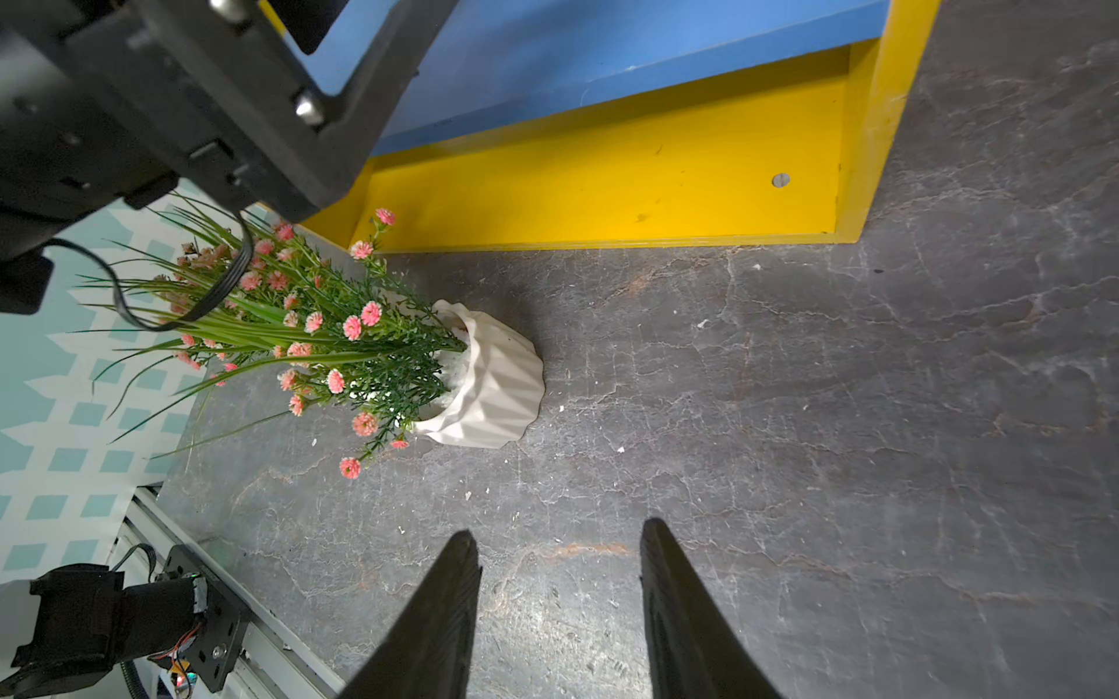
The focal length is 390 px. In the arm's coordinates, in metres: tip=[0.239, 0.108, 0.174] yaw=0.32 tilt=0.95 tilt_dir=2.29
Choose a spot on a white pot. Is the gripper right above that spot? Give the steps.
White pot: pixel (491, 411)
Spot straight below the gripper: (685, 531)
Error right in the picture ~ -0.106 m
Error up in the picture ~ 0.067 m
Picture right, in the arm's axes = (cos(yaw), sin(yaw)) = (cos(0.32), sin(0.32)) = (0.949, 0.315)
Picture up, in the arm's axes = (-sin(yaw), cos(yaw)) = (-0.315, 0.949)
Move = error right * picture right + error up * picture up = -0.106 * (0.949, 0.315) + 0.067 * (-0.315, 0.949) = (-0.122, 0.030) m
Target = tip + move = (0.239, 0.108) + (-0.122, 0.030) = (0.117, 0.138) m
Length of the move = sqrt((-0.122)**2 + 0.030**2) = 0.126 m
Lined up (within 0.02 m)? 0.126 >= 0.02, so no
